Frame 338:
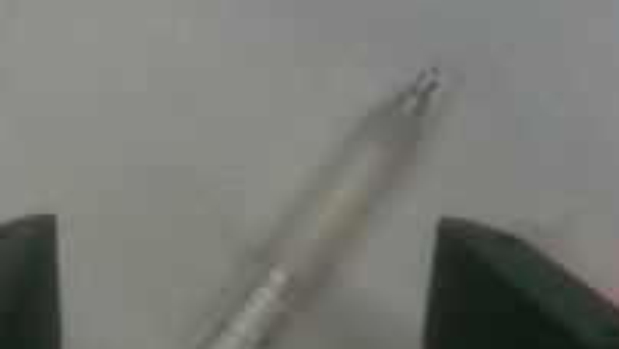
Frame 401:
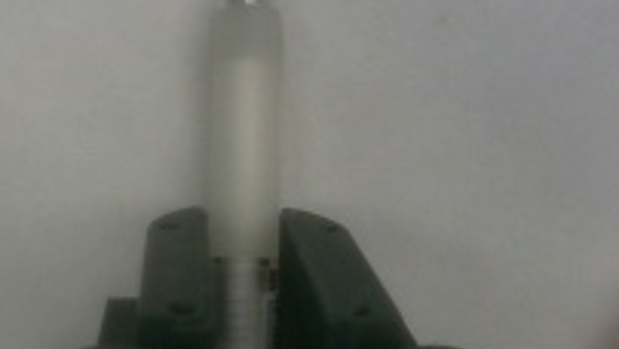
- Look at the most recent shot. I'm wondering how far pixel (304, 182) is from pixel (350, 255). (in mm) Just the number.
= 33
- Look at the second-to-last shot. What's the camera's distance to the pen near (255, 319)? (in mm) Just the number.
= 131
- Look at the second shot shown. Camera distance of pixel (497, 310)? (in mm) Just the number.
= 121
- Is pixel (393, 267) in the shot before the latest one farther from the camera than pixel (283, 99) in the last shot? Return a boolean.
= True
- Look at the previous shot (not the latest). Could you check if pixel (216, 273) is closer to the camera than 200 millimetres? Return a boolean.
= True
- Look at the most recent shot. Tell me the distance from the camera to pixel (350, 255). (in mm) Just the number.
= 84
